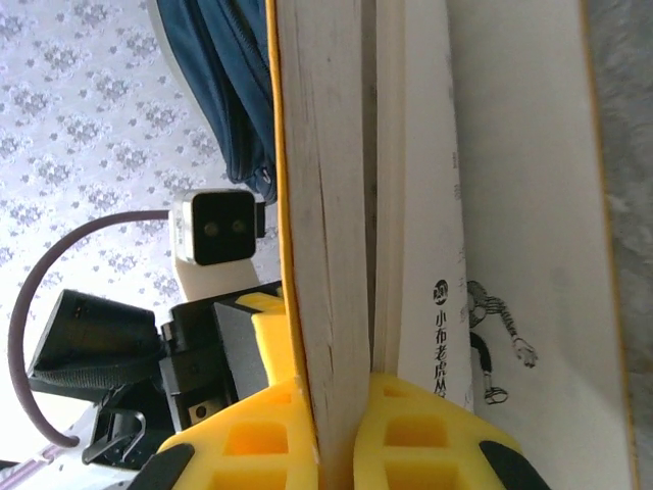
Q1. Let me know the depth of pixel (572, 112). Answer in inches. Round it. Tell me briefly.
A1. 3 inches, roughly.

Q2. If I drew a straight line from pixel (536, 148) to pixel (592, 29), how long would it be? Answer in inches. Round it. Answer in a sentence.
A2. The distance is about 1 inch.

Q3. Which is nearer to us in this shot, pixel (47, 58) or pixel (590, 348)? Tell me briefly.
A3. Looks like pixel (590, 348).

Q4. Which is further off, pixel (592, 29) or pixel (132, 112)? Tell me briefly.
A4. Looks like pixel (132, 112).

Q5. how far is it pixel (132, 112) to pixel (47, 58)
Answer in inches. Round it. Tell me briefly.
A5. Close to 6 inches.

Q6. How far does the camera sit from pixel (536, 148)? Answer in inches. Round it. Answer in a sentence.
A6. I'd estimate 4 inches.

